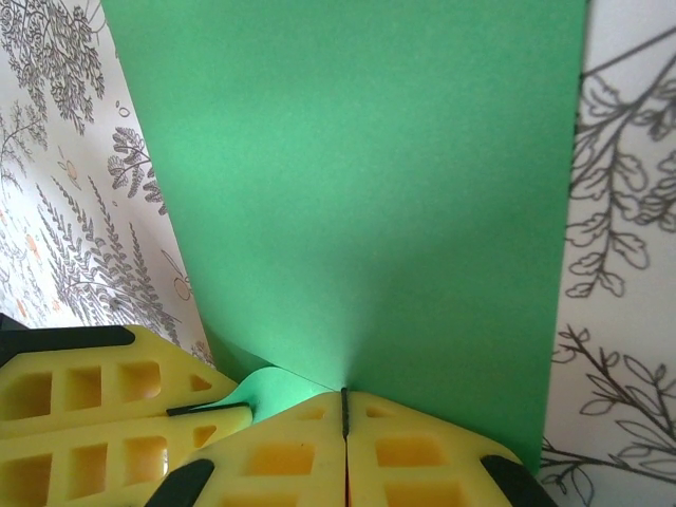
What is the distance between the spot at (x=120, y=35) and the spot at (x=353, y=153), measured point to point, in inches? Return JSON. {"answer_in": 2.9}
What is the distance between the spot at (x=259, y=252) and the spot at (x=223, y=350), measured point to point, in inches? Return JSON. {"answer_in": 1.8}
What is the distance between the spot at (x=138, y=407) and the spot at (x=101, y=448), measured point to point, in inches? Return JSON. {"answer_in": 0.4}
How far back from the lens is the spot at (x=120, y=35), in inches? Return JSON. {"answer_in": 3.9}
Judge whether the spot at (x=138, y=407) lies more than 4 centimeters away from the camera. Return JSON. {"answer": true}
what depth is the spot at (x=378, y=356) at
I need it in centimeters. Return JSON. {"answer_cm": 8.1}
